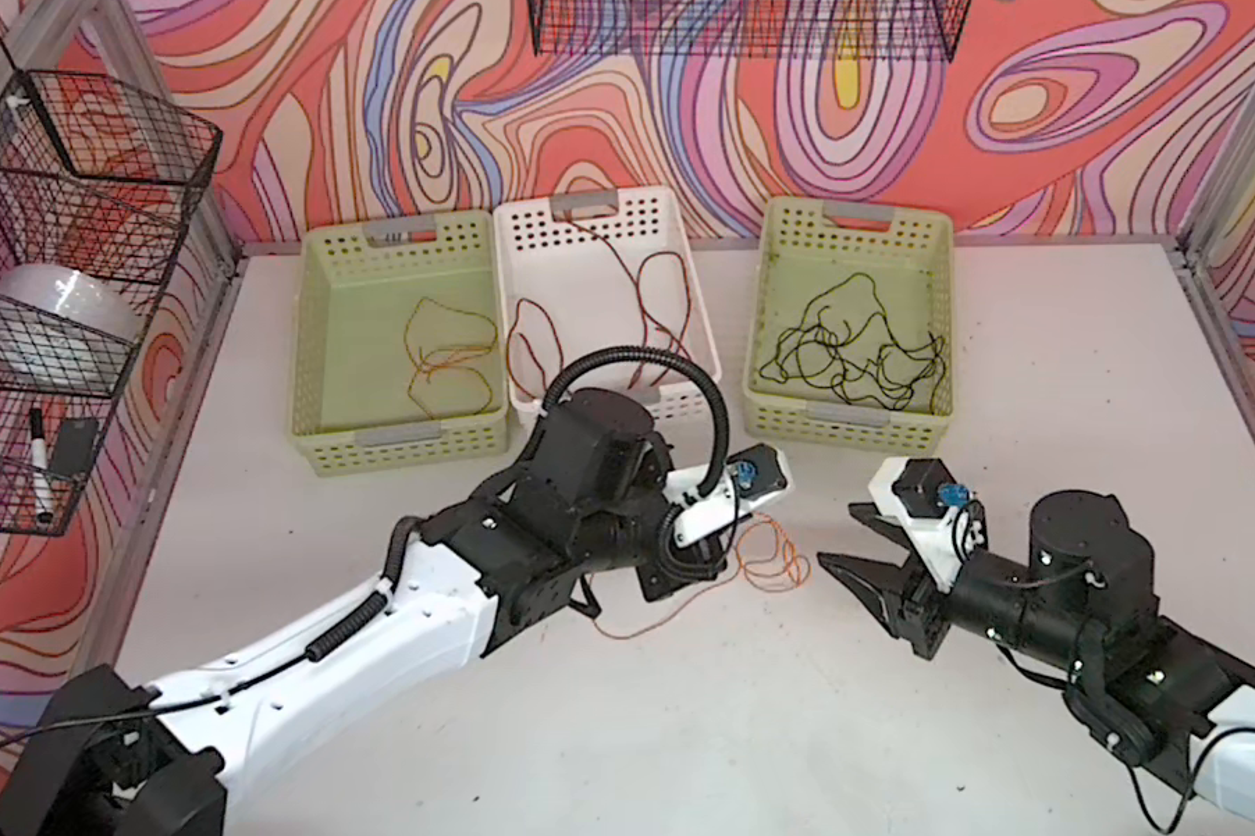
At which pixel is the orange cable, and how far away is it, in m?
(454, 367), 1.097 m
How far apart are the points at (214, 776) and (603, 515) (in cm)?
29.7
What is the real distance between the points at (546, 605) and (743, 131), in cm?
70.5
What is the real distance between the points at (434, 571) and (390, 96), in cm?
70.6
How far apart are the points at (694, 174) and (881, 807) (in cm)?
71.1
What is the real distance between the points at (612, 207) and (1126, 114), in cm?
59.9
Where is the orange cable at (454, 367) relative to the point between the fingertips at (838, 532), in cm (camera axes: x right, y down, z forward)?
-36.1, -11.9, 31.5
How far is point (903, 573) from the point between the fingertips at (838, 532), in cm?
8.9
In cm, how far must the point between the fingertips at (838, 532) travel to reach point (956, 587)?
11.1
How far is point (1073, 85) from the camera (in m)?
1.139
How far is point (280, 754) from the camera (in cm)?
47.4
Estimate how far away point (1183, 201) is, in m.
1.258
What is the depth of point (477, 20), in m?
1.056
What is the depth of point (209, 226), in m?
1.208
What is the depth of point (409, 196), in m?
1.218
